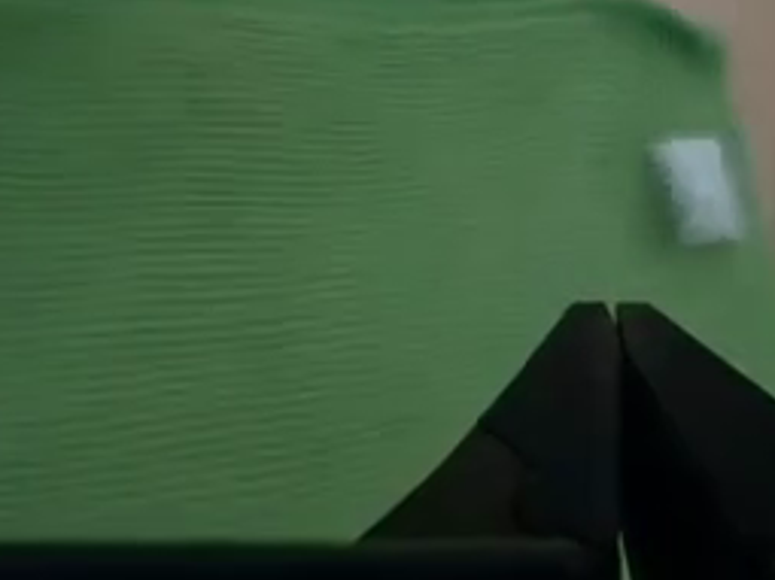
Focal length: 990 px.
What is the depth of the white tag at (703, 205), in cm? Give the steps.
Physical size ≈ 2.5 cm
Opposite edges: (682, 137), (716, 244)
Apparent size = √((716 - 682)² + (244 - 137)²) = 112 px
Distance from the camera = focal length · physical size / apparent size = 990 · 2.5 / 112 = 22.1 cm
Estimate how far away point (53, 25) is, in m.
0.179
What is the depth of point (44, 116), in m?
0.172
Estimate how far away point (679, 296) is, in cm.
20.6
